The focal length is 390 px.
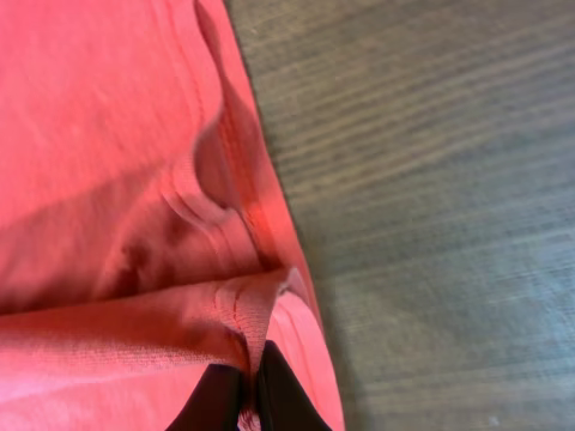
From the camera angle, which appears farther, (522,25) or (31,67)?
(31,67)

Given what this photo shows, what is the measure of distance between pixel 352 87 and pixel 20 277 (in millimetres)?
156

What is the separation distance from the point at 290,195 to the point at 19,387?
0.151 m

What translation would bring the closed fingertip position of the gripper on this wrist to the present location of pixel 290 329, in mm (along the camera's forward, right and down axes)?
(48, 9, 7)

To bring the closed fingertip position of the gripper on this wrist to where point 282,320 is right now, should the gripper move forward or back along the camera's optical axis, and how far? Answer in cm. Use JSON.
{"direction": "forward", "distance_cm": 4.7}

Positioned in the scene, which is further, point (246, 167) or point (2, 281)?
point (2, 281)

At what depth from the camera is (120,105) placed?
0.137m

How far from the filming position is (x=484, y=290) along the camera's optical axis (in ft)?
0.437

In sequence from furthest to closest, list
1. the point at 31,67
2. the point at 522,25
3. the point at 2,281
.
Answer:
the point at 2,281 → the point at 31,67 → the point at 522,25

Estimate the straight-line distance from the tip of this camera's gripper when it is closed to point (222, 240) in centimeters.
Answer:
5.5

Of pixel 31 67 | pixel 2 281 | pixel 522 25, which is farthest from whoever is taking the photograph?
pixel 2 281

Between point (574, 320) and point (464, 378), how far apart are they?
0.129 feet

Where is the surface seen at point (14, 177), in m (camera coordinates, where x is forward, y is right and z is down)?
(0.150, -0.112, -0.016)

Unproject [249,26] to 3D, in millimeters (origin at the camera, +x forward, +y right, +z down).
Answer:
(125, -12, -61)

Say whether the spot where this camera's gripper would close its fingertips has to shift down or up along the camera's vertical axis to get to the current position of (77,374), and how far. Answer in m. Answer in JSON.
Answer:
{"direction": "down", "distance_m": 0.033}

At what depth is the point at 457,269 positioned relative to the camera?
0.133 meters

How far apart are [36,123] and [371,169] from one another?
0.420 feet

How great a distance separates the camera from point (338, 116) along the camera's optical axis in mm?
127

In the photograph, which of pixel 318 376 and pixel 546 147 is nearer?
pixel 546 147

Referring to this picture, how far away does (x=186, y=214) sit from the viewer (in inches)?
5.51

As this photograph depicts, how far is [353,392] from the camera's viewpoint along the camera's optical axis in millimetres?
147

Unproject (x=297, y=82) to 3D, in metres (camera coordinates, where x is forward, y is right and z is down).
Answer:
(0.127, 0.003, -0.043)

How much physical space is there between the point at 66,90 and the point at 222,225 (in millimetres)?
78

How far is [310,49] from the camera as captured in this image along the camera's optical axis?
12.4cm

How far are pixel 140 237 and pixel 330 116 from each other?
0.083 metres

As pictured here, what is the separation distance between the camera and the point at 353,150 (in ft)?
0.423

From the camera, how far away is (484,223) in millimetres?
129
